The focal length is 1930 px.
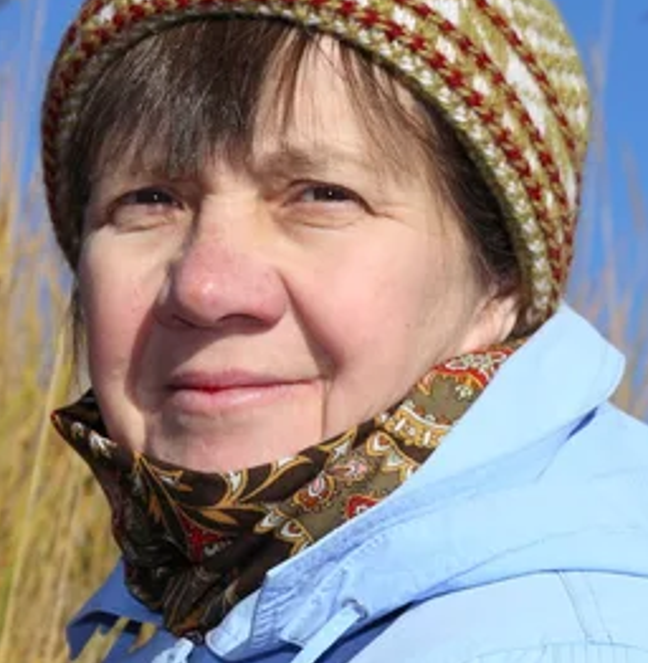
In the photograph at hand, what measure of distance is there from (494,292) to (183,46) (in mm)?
302

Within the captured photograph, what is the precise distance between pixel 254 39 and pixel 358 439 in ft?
0.99

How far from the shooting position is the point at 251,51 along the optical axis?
1381mm

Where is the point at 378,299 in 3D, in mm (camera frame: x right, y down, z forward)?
(38, -22, 1351)

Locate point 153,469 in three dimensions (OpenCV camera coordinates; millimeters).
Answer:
(-121, 97, 1366)

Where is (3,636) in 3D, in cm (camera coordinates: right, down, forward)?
(-34, 32, 205)

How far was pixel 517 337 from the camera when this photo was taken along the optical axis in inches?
59.1

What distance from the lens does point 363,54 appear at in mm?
1374

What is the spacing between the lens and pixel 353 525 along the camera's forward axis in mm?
1238

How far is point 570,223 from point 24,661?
1.08 m

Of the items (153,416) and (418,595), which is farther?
(153,416)

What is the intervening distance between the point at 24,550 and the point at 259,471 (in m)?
0.83

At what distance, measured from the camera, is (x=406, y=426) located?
132cm

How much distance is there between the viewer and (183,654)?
4.53 feet

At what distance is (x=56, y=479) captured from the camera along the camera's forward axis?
240 cm

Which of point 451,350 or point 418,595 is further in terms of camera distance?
point 451,350

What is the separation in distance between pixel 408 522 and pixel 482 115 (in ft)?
1.05

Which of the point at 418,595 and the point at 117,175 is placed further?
the point at 117,175

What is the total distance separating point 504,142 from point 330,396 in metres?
0.22

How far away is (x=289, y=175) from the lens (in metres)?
1.36

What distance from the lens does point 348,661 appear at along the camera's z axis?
3.95 feet
